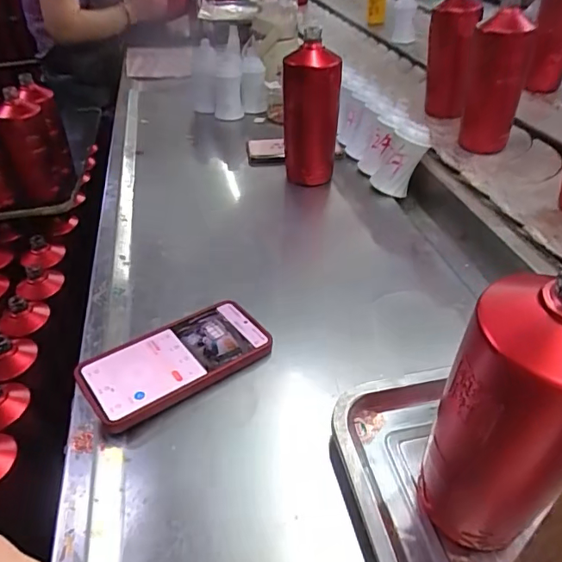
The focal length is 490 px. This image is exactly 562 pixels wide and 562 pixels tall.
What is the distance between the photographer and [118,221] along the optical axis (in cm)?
66.2

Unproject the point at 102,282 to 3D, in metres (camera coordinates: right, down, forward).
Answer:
(-0.199, 0.001, 0.549)

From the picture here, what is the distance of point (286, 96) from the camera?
2.429 feet

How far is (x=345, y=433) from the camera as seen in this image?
14.87 inches

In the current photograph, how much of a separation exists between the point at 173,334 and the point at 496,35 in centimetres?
66.3

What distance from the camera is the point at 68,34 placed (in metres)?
1.47

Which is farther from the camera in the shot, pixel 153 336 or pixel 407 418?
pixel 153 336

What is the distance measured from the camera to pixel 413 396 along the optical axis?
409 mm

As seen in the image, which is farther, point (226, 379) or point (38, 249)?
point (38, 249)

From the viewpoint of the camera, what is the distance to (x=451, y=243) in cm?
68.1

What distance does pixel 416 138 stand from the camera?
0.73 metres

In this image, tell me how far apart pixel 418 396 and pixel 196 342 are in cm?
20.7

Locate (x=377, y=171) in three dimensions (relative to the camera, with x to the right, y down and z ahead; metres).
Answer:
(0.152, -0.173, 0.781)

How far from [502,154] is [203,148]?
0.55m

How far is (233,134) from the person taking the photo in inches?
39.30

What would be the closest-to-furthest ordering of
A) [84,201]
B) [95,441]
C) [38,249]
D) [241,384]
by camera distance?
[95,441], [241,384], [38,249], [84,201]

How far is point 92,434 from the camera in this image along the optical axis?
39.4 cm

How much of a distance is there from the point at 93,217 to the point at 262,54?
1.693ft

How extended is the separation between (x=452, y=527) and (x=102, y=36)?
1502 mm

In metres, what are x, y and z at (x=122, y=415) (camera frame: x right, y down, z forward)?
(-0.128, 0.109, 0.401)

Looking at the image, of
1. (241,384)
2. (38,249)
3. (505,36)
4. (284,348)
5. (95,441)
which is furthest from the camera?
(284,348)

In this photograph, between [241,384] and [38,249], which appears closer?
[241,384]

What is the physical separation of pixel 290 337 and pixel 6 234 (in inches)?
25.38
